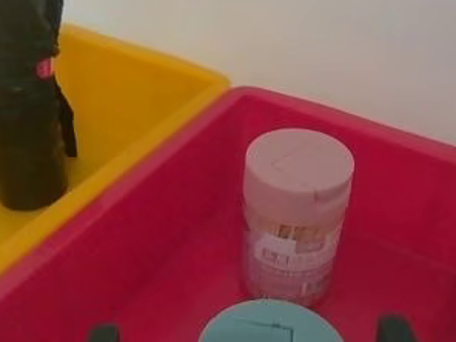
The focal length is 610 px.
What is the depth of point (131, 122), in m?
0.407
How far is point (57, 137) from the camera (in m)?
0.354
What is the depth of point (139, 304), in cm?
31.4
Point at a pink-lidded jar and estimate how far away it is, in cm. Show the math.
Location: (299, 168)
Edge pixels: (244, 208), (341, 223)
Span in pixels = √((341 − 244)² + (223 − 208)²) = 98 px
Physical span ≈ 4.5 cm
Depth = focal length × physical span / span in pixels = 610 × 4.5 / 98 = 28.0 cm
